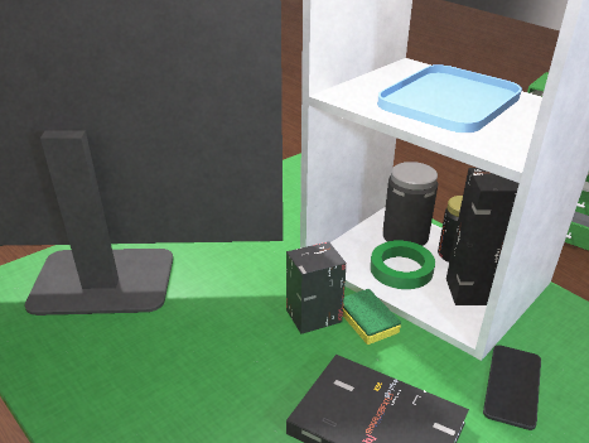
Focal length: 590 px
* **the box at pixel (315,287) camera depth (centimetres):** 88.4
* **distance from camera to the sponge at pixel (370,317) (centimetres):** 92.3
* **3D dist the monitor at pixel (62,126) to the box at pixel (315,287) (centimetres):** 42.9
* **which farther the point at (314,409) or the monitor at pixel (62,126):** monitor at pixel (62,126)
* **the phone at pixel (513,388) distance to camera (centimetres):** 81.8
